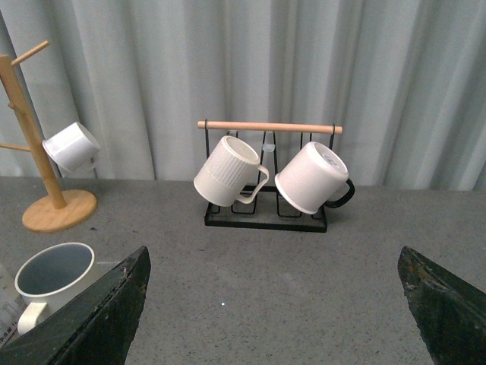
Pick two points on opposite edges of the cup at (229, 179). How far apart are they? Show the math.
Real size ≈ 11.5 cm
Edge pixels: (213, 203), (252, 148)
Size in pixels = √((252 - 213)² + (203 - 148)²) = 67 px
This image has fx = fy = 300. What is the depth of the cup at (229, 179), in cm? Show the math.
Depth = focal length × real size / size in pixels = 300 × 11.5 / 67 = 51.5 cm
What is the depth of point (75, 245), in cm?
37.9
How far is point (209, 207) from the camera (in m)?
0.590
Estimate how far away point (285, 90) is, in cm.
62.8
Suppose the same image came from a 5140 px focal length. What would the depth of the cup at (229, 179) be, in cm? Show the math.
Depth = focal length × real size / size in pixels = 5140 × 11.5 / 67 = 882.2 cm
